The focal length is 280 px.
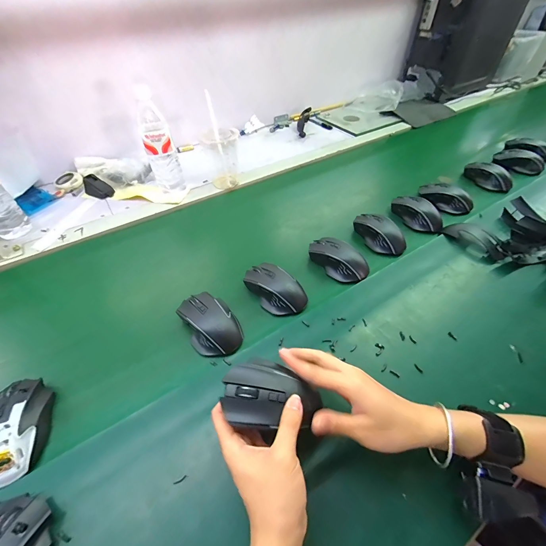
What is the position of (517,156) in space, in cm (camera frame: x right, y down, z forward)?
(66.2, -31.4, 76.1)

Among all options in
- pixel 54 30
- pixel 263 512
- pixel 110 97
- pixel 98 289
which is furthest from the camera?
pixel 98 289

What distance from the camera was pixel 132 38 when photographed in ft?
2.14

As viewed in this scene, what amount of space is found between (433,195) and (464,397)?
45.8 centimetres

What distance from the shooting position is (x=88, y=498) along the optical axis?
0.997 ft

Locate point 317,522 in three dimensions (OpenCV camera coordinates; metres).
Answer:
(0.043, 0.244, 0.275)

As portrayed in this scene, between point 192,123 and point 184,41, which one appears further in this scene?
point 192,123

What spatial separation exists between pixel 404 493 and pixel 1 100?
0.99 metres

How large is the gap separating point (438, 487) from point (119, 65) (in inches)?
38.11

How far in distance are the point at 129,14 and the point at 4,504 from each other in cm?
87.5

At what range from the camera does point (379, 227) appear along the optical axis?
546mm

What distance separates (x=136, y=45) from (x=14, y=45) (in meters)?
0.24

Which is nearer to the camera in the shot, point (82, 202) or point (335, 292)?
point (335, 292)

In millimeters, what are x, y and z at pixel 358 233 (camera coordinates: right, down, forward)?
(176, -82, 582)

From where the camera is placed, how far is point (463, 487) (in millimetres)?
286

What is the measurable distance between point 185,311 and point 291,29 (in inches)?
41.59

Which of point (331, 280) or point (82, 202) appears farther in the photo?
point (82, 202)

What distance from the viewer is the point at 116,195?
70.0 centimetres

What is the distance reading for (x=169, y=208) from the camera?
0.65m

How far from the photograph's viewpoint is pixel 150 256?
34.87 inches

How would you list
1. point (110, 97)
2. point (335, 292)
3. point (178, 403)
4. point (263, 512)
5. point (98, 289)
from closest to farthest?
point (263, 512) → point (178, 403) → point (335, 292) → point (110, 97) → point (98, 289)

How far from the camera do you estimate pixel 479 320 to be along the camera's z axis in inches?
17.18

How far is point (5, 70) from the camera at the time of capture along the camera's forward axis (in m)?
0.58
